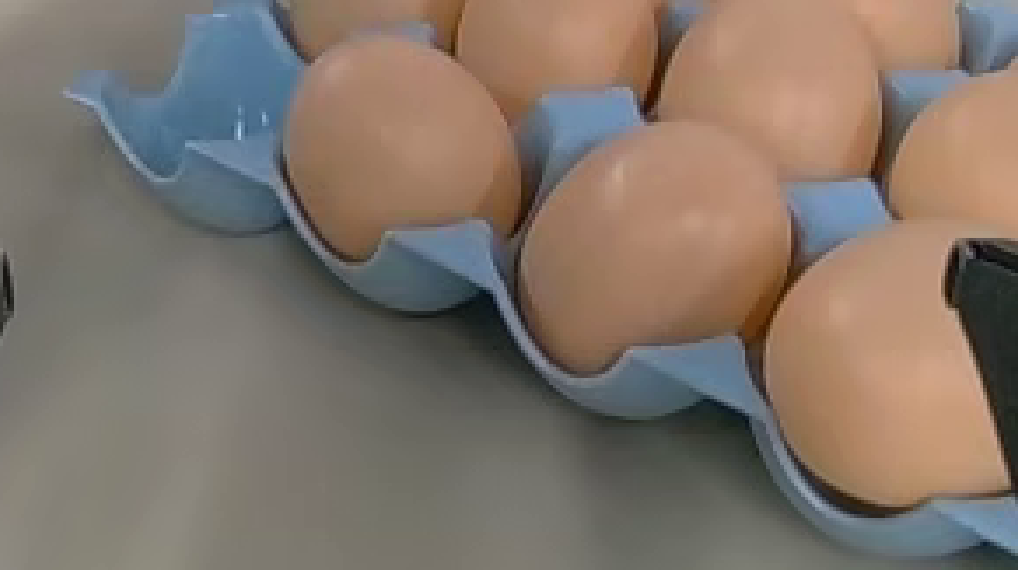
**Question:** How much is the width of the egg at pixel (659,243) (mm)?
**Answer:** ~43 millimeters.

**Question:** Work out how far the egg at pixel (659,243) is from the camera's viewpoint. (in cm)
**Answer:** ~21.4 centimeters.

